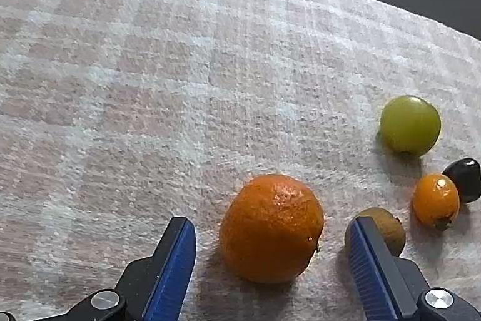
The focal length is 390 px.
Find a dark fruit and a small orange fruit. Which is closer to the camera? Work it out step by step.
Dark fruit: pixel (465, 173), depth ≈ 18.9 cm
Small orange fruit: pixel (271, 229), depth ≈ 11.8 cm
Depths: 11.8 < 18.9
Closer to the camera: small orange fruit
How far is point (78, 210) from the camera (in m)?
0.13
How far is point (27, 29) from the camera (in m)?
0.18
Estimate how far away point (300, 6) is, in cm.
27.9
